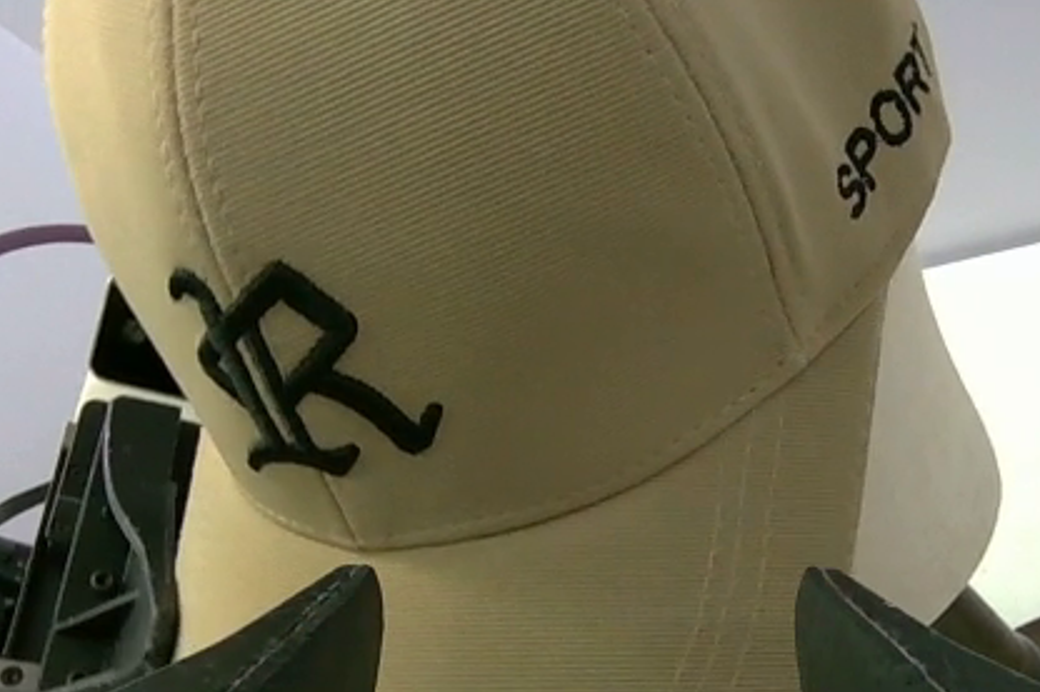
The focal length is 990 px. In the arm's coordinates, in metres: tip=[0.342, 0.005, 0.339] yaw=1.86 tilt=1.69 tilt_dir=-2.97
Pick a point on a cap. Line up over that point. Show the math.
Cap: pixel (458, 191)
Where the gripper would land: (682, 650)
Error right in the picture: about 0.019 m, ignoring height (the point only appears left of the landing spot because of the viewpoint)
Error up in the picture: about 0.032 m
Picture right, in the arm's axes = (cos(yaw), sin(yaw)) = (cos(1.86), sin(1.86)) = (-0.285, 0.958)
Picture up, in the arm's axes = (-sin(yaw), cos(yaw)) = (-0.958, -0.285)
Move = error right * picture right + error up * picture up = 0.019 * (-0.285, 0.958) + 0.032 * (-0.958, -0.285) = (-0.036, 0.009) m
New position = tip + move = (0.342, 0.005) + (-0.036, 0.009) = (0.306, 0.014) m
Length of the move = sqrt((-0.036)^2 + 0.009^2) = 0.037 m
Lined up already (within 0.02 m)? 0.037 >= 0.02, so no
